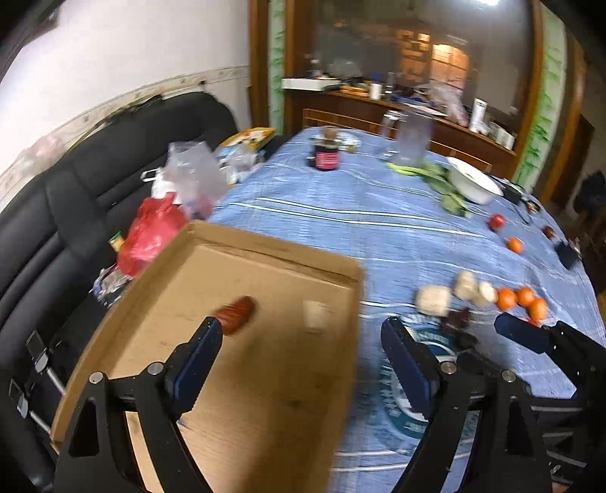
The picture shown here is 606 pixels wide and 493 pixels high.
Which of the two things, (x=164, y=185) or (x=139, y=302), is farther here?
(x=164, y=185)

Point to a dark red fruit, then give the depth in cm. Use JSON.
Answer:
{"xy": [237, 315], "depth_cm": 19.2}

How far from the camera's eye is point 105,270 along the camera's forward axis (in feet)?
2.05

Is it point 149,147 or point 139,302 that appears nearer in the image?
point 139,302

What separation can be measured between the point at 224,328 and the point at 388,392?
0.15 m

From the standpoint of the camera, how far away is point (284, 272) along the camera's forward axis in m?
0.26

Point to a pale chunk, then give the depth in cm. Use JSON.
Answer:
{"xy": [433, 300], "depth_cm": 21.0}

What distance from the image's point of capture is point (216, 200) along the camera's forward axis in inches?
28.24

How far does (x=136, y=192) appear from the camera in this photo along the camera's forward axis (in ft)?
2.42

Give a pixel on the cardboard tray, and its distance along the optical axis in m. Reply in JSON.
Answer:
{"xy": [265, 243], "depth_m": 0.257}

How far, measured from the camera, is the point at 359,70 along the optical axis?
0.93m

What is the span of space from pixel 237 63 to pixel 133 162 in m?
1.04

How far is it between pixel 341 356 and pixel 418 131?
1.540 ft

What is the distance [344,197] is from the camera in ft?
1.13

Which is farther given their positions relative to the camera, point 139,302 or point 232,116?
point 232,116

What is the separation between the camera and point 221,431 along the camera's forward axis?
13.4cm

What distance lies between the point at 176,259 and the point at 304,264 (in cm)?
14.6

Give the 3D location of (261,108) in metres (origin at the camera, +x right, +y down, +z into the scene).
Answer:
(-0.262, -0.933, 1.252)

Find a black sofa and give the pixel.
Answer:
[76,197]

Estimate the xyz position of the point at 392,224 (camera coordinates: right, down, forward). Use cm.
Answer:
(13.4, -4.7, 32.7)

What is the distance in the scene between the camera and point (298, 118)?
1.13 meters
